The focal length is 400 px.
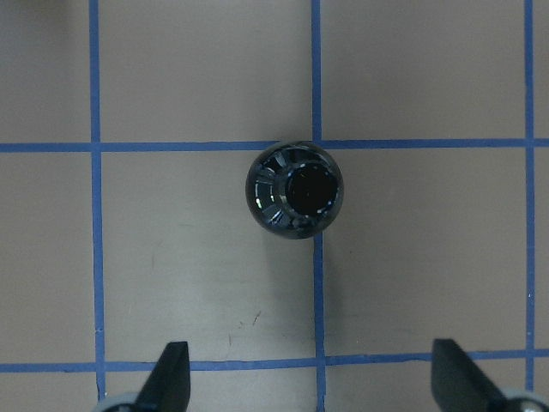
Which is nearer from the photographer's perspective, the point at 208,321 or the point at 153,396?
the point at 153,396

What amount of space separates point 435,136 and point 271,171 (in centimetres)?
25.3

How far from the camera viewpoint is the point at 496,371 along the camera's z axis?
0.452 metres

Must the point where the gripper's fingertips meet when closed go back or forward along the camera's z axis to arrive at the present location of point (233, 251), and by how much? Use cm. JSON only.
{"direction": "forward", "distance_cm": 27.7}

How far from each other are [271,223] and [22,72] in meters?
0.345

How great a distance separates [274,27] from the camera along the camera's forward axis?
43.5 centimetres

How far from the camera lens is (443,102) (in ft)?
1.455

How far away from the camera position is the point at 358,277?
44.4cm

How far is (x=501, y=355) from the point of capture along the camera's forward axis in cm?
45.2

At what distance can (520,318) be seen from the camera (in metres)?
0.452

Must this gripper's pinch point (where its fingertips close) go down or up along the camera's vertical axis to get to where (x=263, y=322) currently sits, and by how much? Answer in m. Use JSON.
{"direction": "down", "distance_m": 0.071}

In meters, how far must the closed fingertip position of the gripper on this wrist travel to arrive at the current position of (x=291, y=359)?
0.304

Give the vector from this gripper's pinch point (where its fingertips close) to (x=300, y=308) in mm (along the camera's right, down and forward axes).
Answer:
(13, 57, 281)

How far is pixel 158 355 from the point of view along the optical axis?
0.437m

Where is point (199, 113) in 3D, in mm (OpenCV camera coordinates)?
(-86, -100, 434)

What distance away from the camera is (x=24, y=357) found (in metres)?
0.431

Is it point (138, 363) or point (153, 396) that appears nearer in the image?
point (153, 396)

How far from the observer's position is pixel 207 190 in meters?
0.436

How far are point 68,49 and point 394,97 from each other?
1.178 feet

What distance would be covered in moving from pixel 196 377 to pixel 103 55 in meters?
0.366

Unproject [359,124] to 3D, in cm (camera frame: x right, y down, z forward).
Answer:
(9.1, -8.9, 44.1)

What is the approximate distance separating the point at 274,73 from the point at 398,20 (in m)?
0.151

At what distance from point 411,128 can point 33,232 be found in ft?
1.411

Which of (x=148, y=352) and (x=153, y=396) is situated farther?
(x=148, y=352)

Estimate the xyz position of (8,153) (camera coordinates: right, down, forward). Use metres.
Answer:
(-0.291, -0.056, 0.425)
